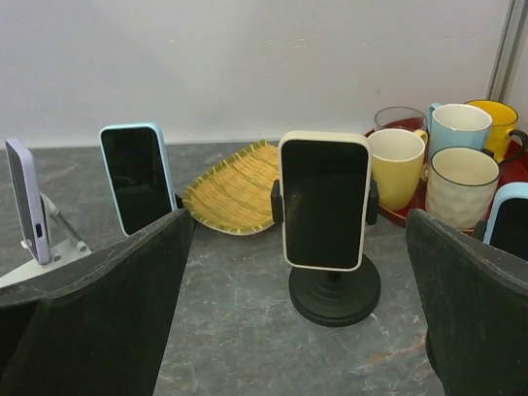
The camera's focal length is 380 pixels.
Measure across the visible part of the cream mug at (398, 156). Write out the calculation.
Physical size ≈ 11.6 cm
Opposite edges: (395, 128), (405, 207)
Size in pixels = sqrt((405 - 395)^2 + (207 - 128)^2) = 80 px
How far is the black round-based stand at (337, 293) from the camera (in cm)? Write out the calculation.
Physical size ≈ 10.7 cm
Opposite edges: (292, 302), (380, 285)
Size in pixels = sqrt((380 - 292)^2 + (302 - 285)^2) = 90 px
Depth = focal length * physical size / size in pixels = 380 * 10.7 / 90 = 45.2 cm
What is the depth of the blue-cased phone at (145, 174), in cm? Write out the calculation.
Physical size ≈ 7.9 cm
Opposite edges: (109, 183), (169, 169)
Size in pixels = sqrt((169 - 109)^2 + (183 - 169)^2) = 62 px
Depth = focal length * physical size / size in pixels = 380 * 7.9 / 62 = 48.4 cm
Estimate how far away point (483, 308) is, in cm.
8.7
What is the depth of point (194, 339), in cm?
42.6
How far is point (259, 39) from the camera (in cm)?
67.0
